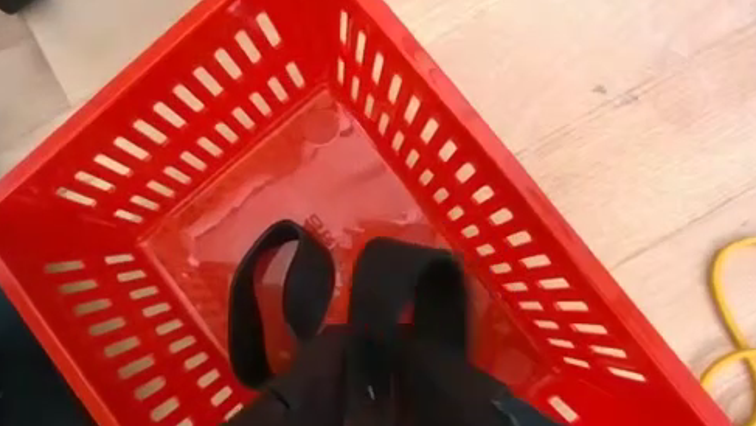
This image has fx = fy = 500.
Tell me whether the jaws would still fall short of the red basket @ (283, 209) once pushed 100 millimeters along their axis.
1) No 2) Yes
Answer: 1)
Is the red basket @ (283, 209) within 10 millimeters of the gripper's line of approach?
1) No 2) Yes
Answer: 1)
